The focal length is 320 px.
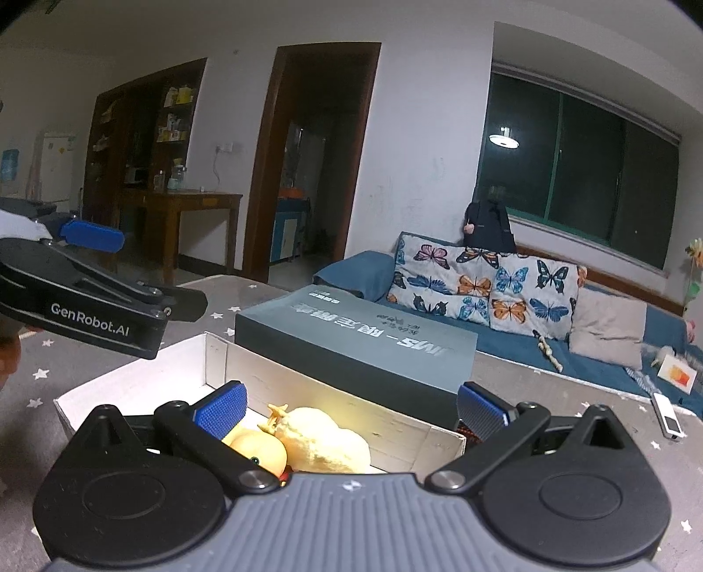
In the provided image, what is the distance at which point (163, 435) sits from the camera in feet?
0.246

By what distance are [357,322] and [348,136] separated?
407.3cm

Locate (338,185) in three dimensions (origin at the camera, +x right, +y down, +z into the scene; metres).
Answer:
(-0.171, -1.560, 4.118)

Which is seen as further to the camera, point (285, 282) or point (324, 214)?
point (324, 214)

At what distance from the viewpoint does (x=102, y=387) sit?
0.206 m

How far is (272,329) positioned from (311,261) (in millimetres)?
3526

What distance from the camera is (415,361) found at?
341 mm

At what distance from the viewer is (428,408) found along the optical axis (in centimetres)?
29.9

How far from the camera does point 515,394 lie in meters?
0.434

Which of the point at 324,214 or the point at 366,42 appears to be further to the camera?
the point at 324,214

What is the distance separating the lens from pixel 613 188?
6.692 feet

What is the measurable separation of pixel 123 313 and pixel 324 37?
2.665m

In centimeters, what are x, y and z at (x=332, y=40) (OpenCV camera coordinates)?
(-13.9, -196.0, 184.3)

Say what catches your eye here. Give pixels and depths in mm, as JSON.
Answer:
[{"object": "yellow plush toy", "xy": [321, 440], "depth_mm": 229}, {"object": "grey lidded box", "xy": [352, 339], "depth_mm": 372}, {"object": "star-printed tabletop", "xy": [221, 299], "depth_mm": 601}, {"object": "open white cardboard box", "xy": [132, 387], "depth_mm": 238}]

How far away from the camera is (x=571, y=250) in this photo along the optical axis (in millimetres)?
2178

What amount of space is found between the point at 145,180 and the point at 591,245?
17.434 ft

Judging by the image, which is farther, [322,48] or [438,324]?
[322,48]

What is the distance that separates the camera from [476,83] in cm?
167.1
